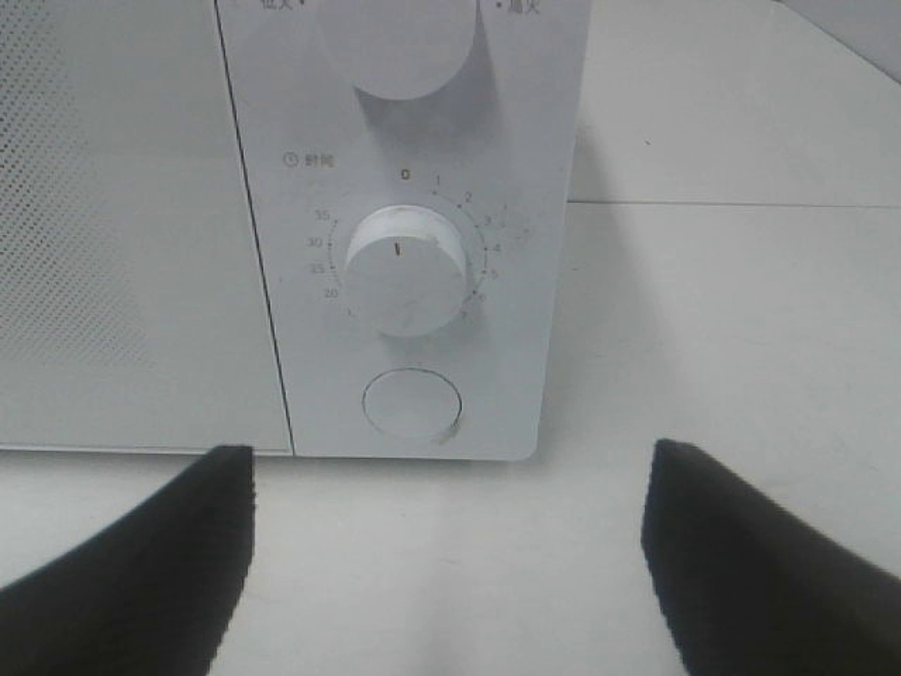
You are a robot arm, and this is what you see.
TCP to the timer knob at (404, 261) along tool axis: 8.9 cm
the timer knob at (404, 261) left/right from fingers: 1.1 cm left
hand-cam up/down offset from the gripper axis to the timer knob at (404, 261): 1.5 cm up
